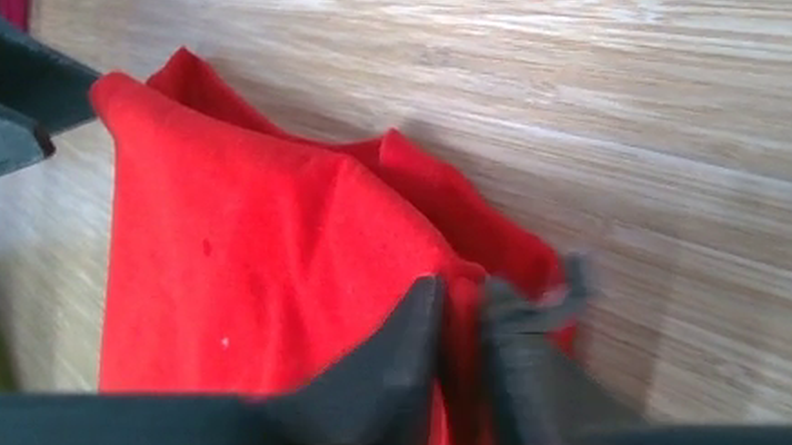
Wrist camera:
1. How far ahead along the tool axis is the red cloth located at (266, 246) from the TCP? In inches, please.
2
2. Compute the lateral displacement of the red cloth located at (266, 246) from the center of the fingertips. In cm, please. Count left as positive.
6
